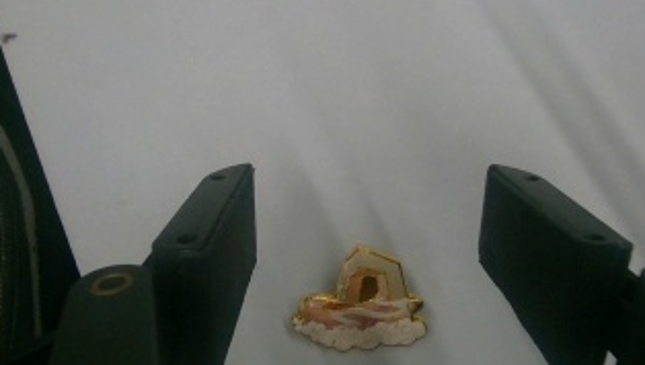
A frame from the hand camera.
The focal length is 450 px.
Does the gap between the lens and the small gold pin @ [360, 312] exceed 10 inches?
no
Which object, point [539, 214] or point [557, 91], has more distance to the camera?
point [557, 91]
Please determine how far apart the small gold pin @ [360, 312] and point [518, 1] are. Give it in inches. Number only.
4.8
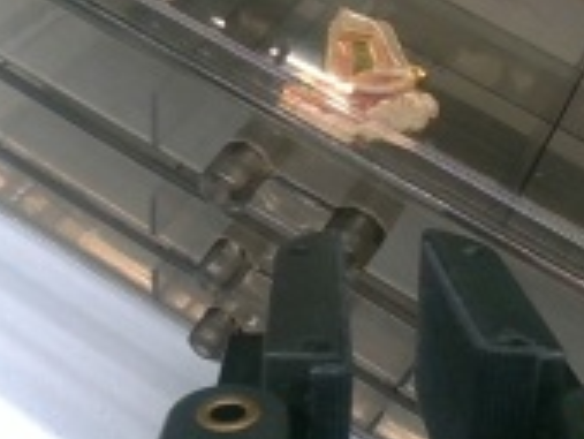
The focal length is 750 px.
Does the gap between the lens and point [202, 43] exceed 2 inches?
yes
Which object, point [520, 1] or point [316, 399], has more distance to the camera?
point [520, 1]
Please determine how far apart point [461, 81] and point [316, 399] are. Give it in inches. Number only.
7.3
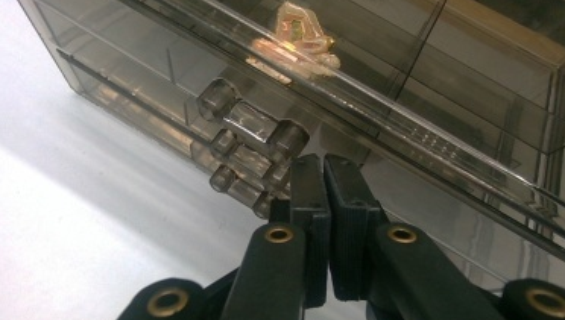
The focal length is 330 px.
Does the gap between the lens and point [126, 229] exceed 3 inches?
yes
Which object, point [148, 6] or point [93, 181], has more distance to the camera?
point [93, 181]
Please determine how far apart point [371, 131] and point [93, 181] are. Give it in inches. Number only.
5.7
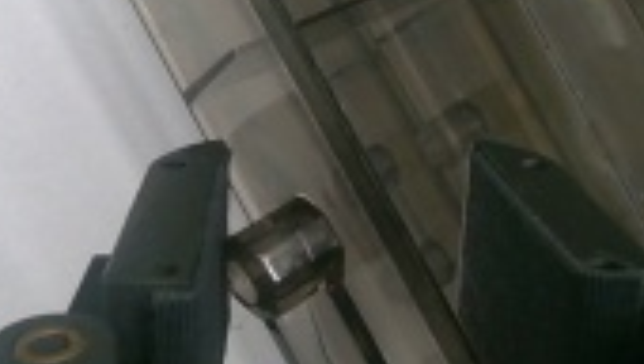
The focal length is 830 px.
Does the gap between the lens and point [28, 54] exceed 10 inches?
no
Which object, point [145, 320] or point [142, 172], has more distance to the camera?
point [142, 172]
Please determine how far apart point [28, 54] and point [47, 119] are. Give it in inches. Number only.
0.6
